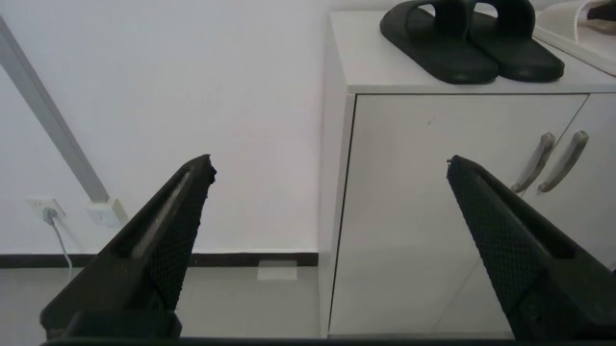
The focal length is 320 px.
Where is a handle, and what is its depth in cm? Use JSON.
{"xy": [580, 137], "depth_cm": 33.4}
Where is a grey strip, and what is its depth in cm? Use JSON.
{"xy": [17, 70], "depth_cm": 52.9}
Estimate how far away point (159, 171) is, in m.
0.69
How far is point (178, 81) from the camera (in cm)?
56.1
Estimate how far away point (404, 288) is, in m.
0.56
